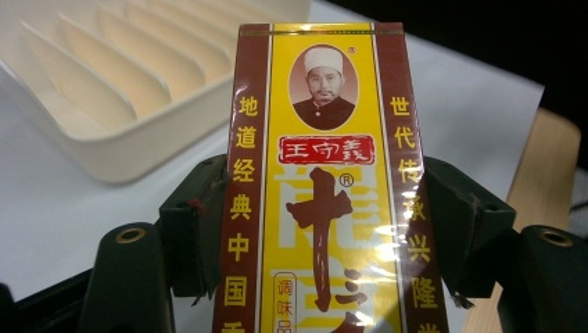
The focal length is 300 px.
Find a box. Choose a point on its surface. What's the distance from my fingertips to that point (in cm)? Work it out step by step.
Where the fingertips would meet: at (319, 186), depth ≈ 11.4 cm
Box: at (329, 267), depth ≈ 7.2 cm
Forward = object depth - fingertip depth = 7.2 - 11.4 = -4.2 cm
Right of the fingertips ≈ -0.1 cm
Down from the fingertips ≈ 1.6 cm
Distance = √(forward² + right² + down²) = √((-4.2)² + (-0.1)² + 1.6²) = 4.5 cm
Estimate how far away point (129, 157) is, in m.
0.186
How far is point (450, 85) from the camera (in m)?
0.345
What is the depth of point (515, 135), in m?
0.295
